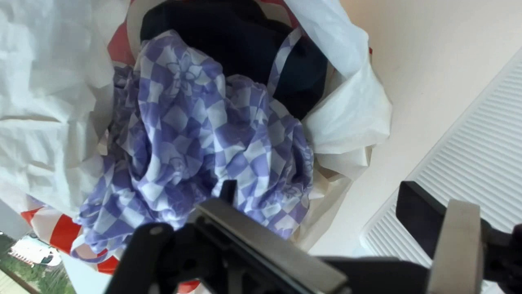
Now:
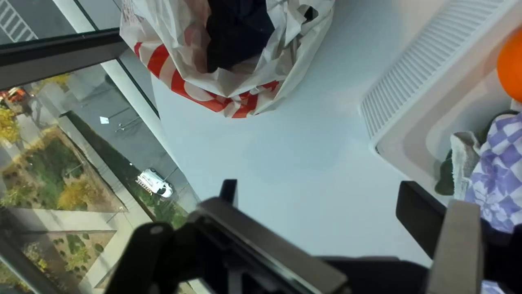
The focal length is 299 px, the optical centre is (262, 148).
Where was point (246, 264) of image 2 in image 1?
on the gripper
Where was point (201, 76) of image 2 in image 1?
hidden
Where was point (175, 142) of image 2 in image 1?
out of view
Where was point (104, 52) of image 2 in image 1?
out of view
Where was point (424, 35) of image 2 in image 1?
[430, 168]
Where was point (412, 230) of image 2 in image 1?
on the gripper
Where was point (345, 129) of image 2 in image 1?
hidden
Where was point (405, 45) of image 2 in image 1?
[405, 174]
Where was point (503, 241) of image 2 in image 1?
on the gripper
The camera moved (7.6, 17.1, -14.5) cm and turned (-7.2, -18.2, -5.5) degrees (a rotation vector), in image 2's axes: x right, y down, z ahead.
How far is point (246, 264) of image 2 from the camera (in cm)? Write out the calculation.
In image 1: it moves with the camera, so can't triangulate
Depth ≈ 8.8 cm
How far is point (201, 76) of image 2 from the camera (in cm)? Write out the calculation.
In image 1: hidden, so can't triangulate
Depth ≈ 47.0 cm
